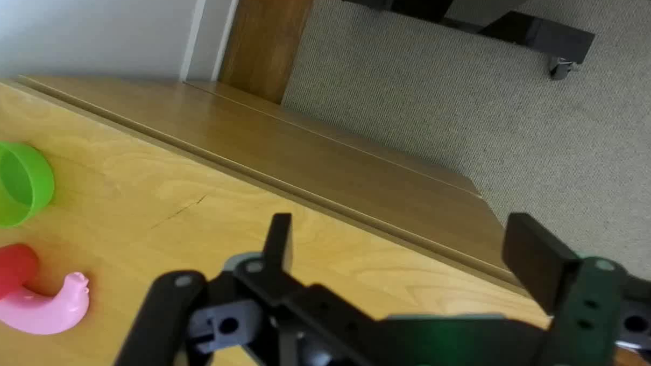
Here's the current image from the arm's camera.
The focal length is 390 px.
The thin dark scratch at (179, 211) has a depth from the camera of 52.7 cm.
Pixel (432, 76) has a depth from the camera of 114.4 cm.
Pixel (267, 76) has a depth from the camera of 123.7 cm.
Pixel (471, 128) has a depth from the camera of 115.4 cm.
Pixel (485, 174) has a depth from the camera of 117.6 cm.
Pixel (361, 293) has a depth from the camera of 50.2 cm.
